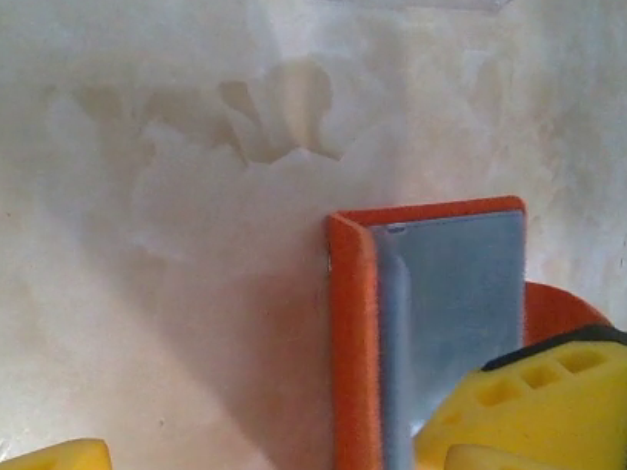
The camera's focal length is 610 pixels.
1. Is it point (348, 407) or point (469, 92) that's closer to the camera?
point (348, 407)
2. Which one's further back, point (291, 165) or point (99, 189)?
point (291, 165)
3. How far does point (454, 407) lie from the point of view of this shot, in cm?
around 15.6 cm
4. Where along the depth axis is point (220, 206), counting from the camera, in cm?
around 14.8 cm
5. How far does point (137, 364) lie from the point of view of this shot, in cm?
around 13.4 cm
6. I want to know how far point (348, 407) is from point (469, 92). Use cm.
around 12.5 cm
